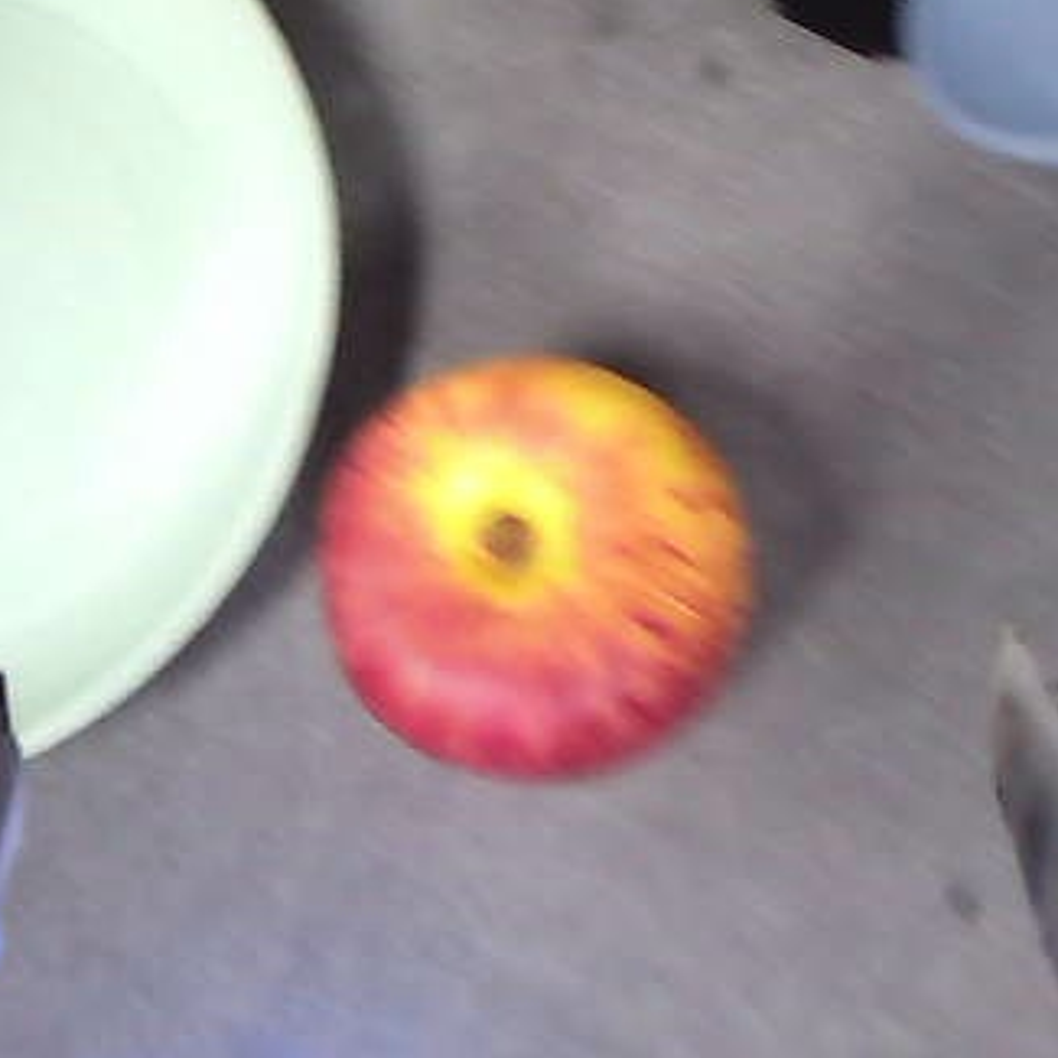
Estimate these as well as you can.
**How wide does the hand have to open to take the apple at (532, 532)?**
Approx. 69 millimetres.

